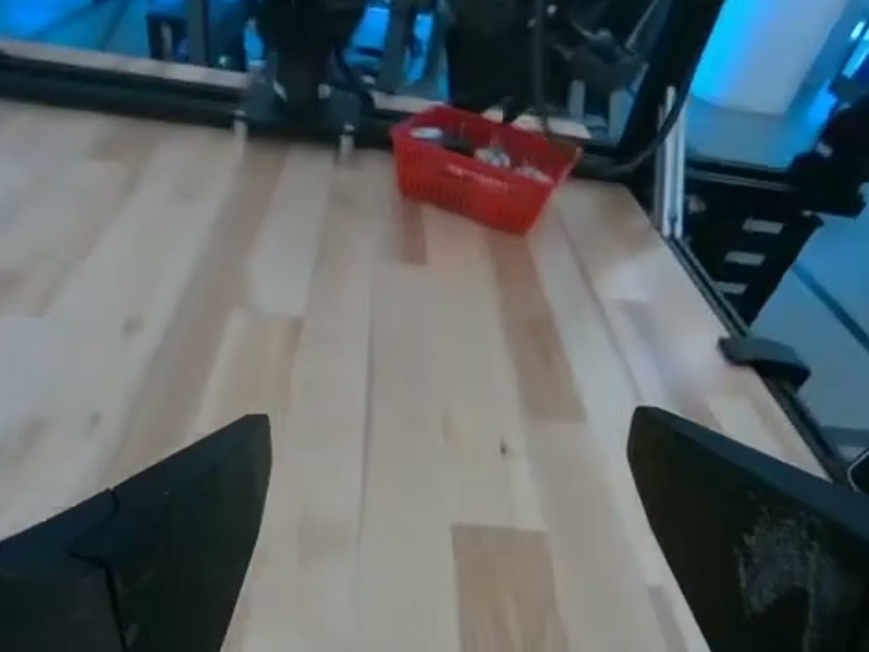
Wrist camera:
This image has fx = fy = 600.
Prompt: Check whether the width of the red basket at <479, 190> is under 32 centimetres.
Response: Yes.

